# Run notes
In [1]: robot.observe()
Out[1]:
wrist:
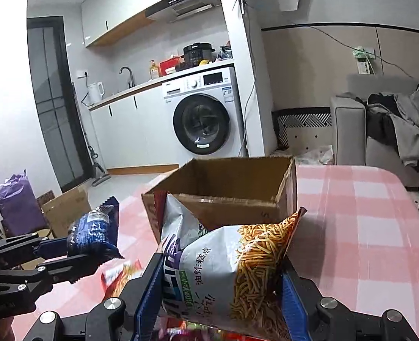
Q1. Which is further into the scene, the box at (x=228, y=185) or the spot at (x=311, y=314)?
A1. The box at (x=228, y=185).

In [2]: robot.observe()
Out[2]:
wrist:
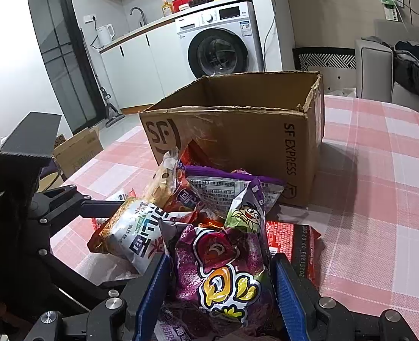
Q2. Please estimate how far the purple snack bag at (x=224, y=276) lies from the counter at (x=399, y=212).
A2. 23.2 centimetres.

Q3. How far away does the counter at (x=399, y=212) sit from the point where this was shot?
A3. 19.7 centimetres.

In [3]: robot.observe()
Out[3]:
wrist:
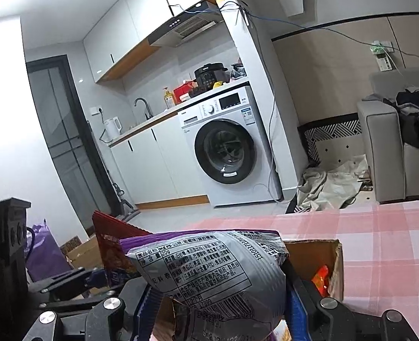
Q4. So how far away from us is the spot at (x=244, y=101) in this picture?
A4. 171.0 centimetres.

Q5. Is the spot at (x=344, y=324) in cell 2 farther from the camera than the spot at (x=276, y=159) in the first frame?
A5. No.

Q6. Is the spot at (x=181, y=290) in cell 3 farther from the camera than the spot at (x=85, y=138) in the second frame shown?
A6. No.

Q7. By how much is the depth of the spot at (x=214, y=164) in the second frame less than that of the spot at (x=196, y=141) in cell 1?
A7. 183.9 centimetres.

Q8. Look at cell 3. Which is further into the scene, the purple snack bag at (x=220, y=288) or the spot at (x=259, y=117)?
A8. The spot at (x=259, y=117).

